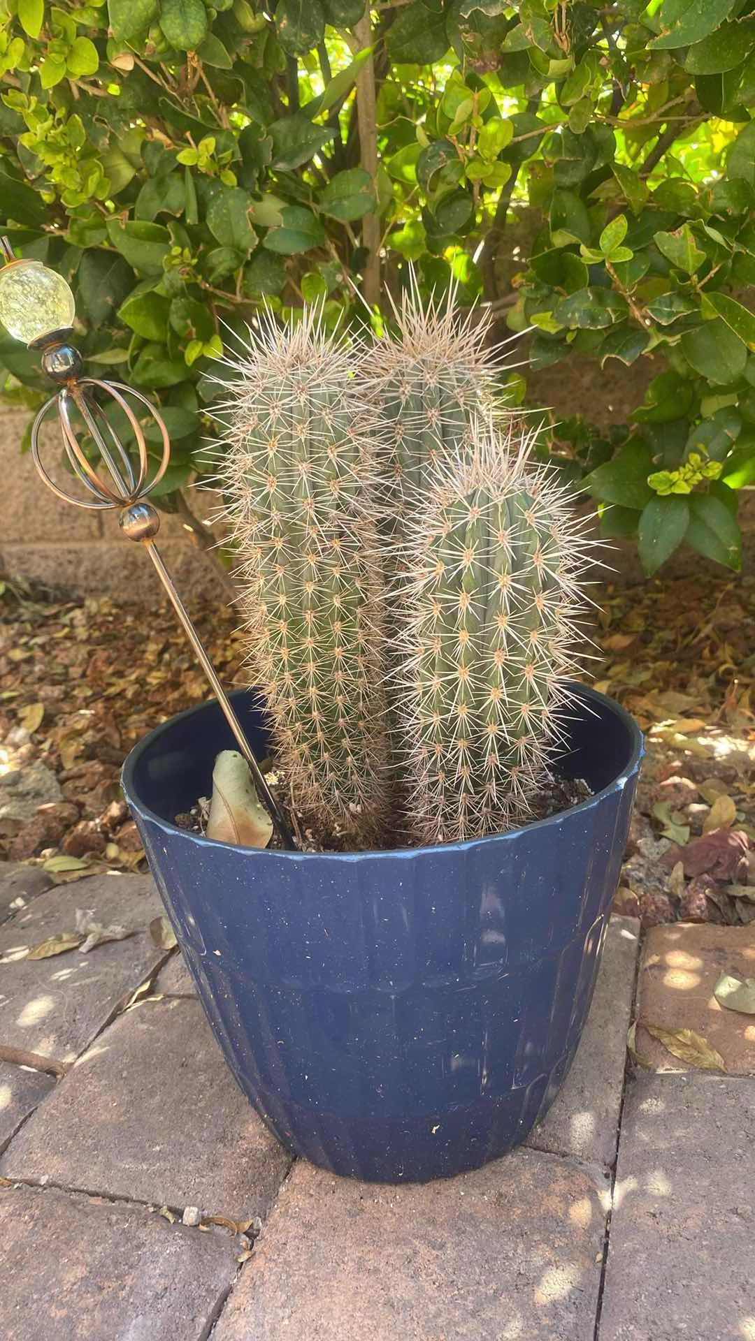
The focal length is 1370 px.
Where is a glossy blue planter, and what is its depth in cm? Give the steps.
Position in the image: (394, 956)
Opposite edges: (172, 920), (591, 989)
Size in pixels = sqrt((591 - 172)^2 + (989 - 920)^2) = 425 px
True size: about 24.6 cm
Depth = focal length * true size / size in pixels = 1370 * 24.6 / 425 = 79.3 cm
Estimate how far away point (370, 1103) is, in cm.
81.3
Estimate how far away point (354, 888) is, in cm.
74.3
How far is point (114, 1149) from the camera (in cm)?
90.5
